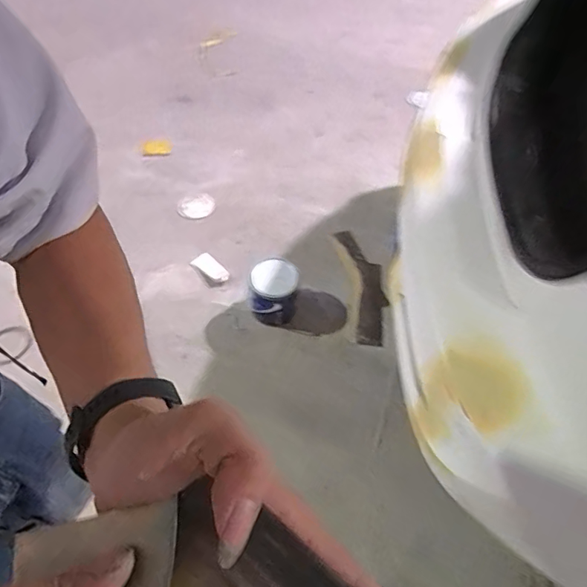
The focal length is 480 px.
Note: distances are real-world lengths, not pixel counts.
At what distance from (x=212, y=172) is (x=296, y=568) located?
1.649 metres

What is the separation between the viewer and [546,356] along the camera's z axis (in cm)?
66.2

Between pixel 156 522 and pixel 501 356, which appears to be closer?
pixel 156 522

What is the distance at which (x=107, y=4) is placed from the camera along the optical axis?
196.2cm

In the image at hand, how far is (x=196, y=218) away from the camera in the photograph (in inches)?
63.98

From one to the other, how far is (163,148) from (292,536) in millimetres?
1694

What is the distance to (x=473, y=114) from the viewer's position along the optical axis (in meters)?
0.976

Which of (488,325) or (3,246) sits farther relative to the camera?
(488,325)

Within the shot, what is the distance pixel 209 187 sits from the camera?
5.576 feet

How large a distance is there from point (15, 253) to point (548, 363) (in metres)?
0.640

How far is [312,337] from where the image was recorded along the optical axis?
1459 mm

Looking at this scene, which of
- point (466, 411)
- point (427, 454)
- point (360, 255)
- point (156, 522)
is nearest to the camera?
point (156, 522)

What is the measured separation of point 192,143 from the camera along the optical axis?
175.1 cm

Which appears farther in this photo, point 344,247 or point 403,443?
point 344,247

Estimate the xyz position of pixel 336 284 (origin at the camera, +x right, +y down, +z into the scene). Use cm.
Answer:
(13.6, -2.7, 154.3)

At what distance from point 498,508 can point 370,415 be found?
1.896 feet

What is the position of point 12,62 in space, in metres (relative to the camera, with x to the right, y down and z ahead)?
(-0.168, -0.139, 0.289)

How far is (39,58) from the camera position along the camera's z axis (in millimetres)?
303

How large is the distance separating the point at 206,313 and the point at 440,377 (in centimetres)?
83.9

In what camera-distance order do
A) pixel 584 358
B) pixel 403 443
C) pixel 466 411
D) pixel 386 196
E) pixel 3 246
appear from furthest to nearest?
1. pixel 386 196
2. pixel 403 443
3. pixel 466 411
4. pixel 584 358
5. pixel 3 246

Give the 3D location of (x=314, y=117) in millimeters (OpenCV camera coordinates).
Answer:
(84, -703, 1925)

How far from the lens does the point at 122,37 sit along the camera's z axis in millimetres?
1870

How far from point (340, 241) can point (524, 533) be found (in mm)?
1025
